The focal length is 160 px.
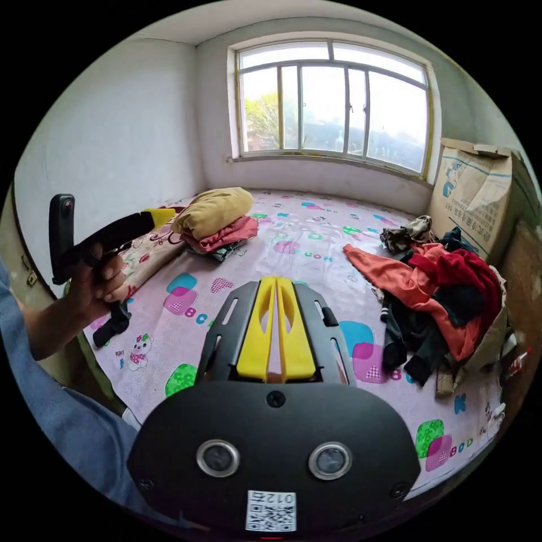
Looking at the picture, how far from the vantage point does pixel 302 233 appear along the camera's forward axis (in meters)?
1.192

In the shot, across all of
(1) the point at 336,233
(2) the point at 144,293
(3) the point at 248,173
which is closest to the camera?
(2) the point at 144,293

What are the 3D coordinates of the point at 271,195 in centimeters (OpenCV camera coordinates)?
(-1.0, -119.6, 216.7)

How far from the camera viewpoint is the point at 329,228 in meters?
1.254

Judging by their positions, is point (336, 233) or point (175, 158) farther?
point (175, 158)

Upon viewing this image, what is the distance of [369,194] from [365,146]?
2.460 feet

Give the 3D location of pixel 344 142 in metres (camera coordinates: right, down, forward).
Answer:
(1.067, -1.968, 1.696)

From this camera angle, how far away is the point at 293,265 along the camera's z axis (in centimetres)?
88.9

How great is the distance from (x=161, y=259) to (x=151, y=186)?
68.75 inches

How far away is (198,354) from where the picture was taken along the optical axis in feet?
1.498

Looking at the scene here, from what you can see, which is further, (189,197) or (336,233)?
(189,197)

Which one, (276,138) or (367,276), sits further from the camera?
(276,138)

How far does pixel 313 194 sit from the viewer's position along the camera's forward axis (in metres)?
2.180

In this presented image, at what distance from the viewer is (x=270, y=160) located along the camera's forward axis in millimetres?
2105

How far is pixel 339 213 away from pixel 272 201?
85.3 centimetres

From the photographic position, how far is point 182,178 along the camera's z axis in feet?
7.064

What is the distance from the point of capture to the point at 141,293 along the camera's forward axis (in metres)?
0.737

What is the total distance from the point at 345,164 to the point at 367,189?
1.546 feet

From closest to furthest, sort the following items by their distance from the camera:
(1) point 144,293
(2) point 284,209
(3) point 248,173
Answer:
1. (1) point 144,293
2. (2) point 284,209
3. (3) point 248,173

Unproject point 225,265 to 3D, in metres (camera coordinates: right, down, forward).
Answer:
(-0.271, -0.061, 0.900)

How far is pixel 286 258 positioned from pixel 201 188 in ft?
9.173

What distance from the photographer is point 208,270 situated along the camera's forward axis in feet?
2.854

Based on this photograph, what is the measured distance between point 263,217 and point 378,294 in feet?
3.894
